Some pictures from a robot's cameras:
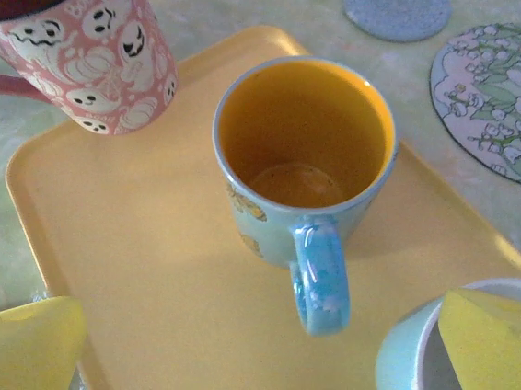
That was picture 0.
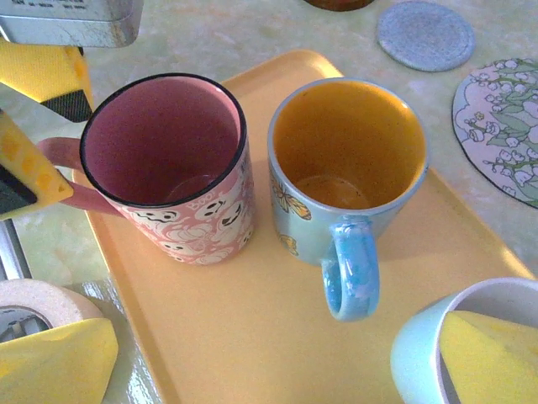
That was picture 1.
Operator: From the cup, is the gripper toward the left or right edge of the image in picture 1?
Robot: right
